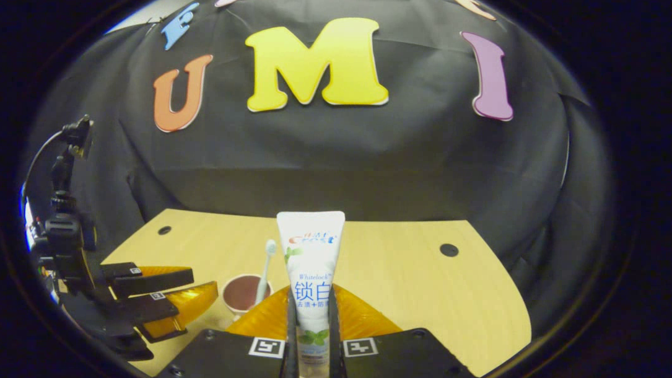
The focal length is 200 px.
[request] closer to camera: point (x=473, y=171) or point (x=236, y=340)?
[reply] point (x=236, y=340)
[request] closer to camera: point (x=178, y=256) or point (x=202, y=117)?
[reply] point (x=178, y=256)
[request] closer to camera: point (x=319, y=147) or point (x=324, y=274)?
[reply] point (x=324, y=274)
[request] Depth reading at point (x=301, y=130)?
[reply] ~52.9 cm
